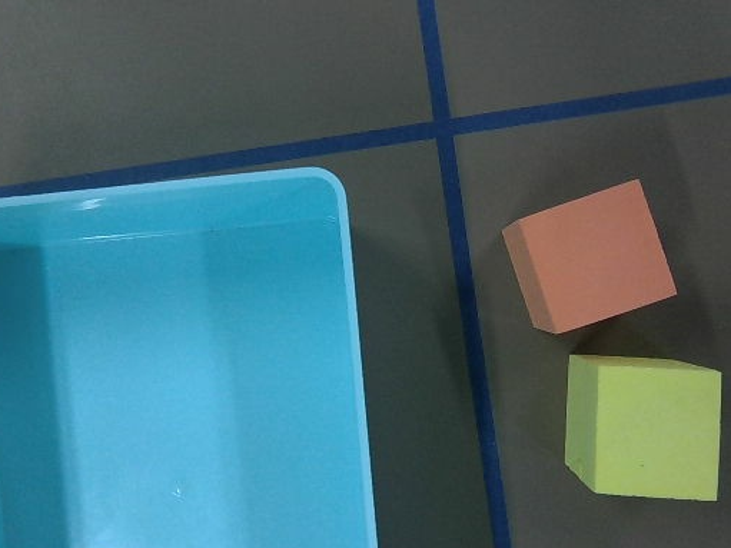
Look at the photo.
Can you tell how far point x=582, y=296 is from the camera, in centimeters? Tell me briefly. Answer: Close to 33.3 centimeters.
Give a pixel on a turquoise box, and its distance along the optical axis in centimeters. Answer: x=169, y=401, 40.0 centimeters
